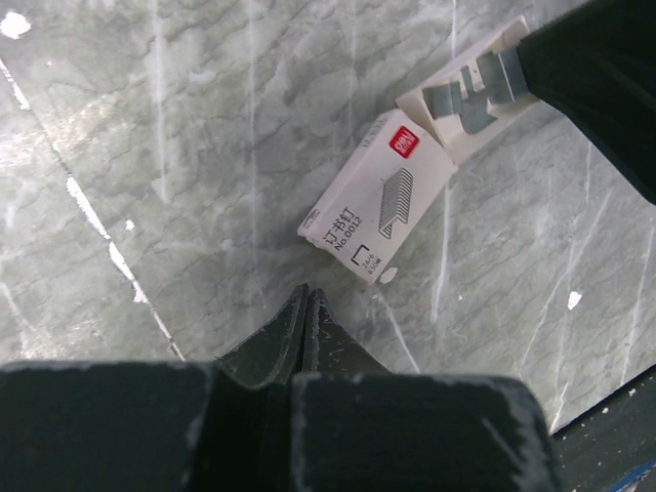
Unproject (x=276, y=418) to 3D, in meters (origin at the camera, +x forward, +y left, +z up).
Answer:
(0.051, 0.006, -0.022)

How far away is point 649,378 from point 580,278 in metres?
0.095

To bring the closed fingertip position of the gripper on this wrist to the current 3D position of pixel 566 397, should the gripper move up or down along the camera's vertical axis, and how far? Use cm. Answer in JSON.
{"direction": "down", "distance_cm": 6.3}

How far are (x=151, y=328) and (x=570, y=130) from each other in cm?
19.0

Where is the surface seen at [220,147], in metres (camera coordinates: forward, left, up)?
(0.132, 0.035, 0.033)

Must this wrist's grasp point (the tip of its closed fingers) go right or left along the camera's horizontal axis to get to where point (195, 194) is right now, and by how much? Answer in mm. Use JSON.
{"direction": "left", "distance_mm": 38}

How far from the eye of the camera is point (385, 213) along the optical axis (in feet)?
0.446

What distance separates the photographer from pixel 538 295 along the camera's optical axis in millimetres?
191

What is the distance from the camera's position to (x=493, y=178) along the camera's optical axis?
0.168m

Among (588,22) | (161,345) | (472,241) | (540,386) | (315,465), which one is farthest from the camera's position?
(540,386)

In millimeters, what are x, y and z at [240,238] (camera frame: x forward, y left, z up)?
(141, 30, 4)

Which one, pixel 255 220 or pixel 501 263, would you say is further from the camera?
pixel 501 263

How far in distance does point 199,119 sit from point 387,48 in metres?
0.071

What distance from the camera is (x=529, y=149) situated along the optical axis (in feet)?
0.558

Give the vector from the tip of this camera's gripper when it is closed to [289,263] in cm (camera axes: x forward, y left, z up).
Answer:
(-0.1, 0.8, 1.2)

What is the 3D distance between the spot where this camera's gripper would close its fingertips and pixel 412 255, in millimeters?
46

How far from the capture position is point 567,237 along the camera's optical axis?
189 millimetres

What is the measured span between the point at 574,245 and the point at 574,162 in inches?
1.57

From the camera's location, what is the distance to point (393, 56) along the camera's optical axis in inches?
5.63

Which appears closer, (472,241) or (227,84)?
(227,84)

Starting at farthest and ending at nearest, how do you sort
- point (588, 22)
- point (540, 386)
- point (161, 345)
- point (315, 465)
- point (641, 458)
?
point (641, 458) → point (540, 386) → point (161, 345) → point (588, 22) → point (315, 465)

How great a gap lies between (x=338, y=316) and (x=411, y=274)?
0.035m

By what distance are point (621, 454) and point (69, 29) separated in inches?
13.32

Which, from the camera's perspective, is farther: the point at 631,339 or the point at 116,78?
the point at 631,339

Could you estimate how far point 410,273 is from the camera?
166 millimetres

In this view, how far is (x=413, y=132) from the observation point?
0.132 m

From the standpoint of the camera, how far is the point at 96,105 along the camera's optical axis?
0.119 m
